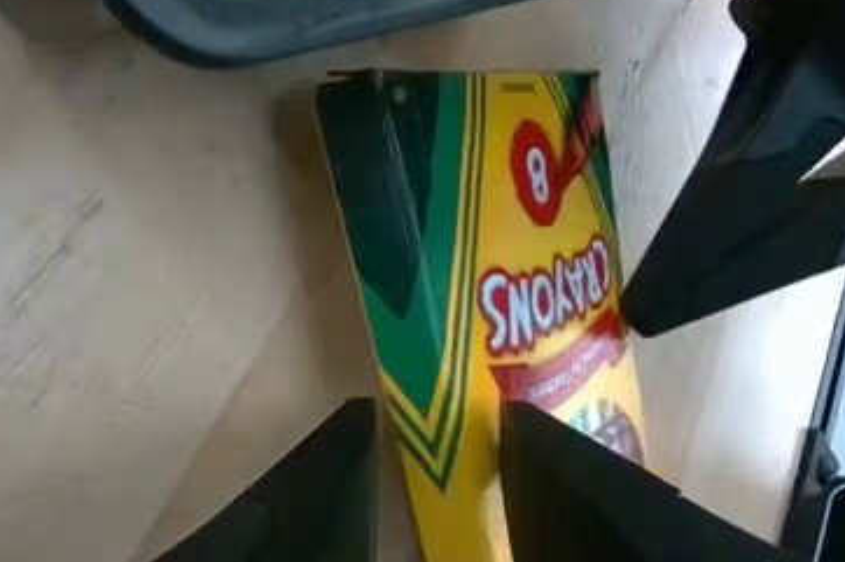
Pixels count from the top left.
In this image, is the Crayola crayon box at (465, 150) less than 18 mm from the tips of the fingers?
[A] No [B] Yes
[A]
